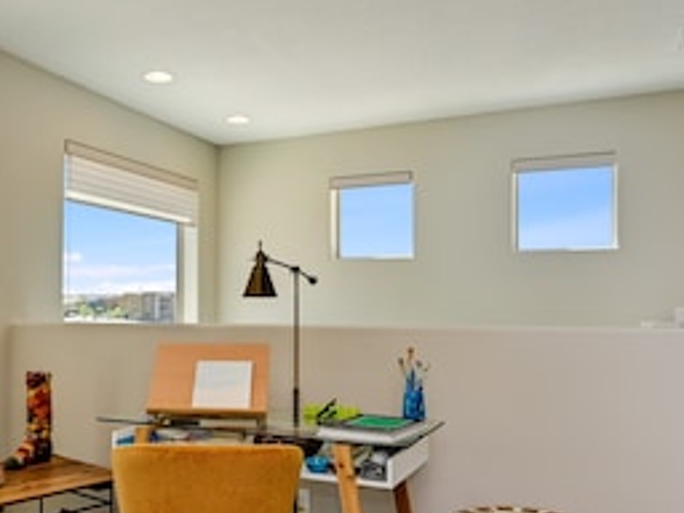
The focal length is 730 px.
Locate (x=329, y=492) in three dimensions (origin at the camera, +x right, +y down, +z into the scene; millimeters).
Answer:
(-70, 1002, 3059)

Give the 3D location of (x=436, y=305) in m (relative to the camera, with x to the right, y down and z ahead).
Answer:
(0.60, 0.35, 5.15)

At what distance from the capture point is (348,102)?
474cm

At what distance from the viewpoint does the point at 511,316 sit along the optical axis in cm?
500

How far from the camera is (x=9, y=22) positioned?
320 cm

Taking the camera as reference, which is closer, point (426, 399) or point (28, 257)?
point (426, 399)

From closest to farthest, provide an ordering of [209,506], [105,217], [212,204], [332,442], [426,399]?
[209,506]
[332,442]
[426,399]
[105,217]
[212,204]

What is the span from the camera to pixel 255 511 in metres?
2.09

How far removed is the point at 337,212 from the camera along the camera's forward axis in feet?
17.8

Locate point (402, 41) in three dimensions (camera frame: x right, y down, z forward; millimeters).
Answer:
(252, -1034, 3729)

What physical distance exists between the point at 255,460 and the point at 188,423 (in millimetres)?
670

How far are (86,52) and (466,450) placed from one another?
261 centimetres

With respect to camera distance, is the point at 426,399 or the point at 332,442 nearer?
the point at 332,442

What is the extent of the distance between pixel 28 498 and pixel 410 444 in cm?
146

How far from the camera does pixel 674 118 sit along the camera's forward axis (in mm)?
4812

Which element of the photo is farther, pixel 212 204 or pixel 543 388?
pixel 212 204

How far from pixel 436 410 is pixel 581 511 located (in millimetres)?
600

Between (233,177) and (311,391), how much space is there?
293 centimetres

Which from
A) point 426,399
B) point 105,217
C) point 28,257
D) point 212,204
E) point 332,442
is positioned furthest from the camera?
point 212,204

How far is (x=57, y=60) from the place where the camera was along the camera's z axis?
3.69 metres

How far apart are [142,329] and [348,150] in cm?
253

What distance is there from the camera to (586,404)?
2.78 metres

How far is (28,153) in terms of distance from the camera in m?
3.68
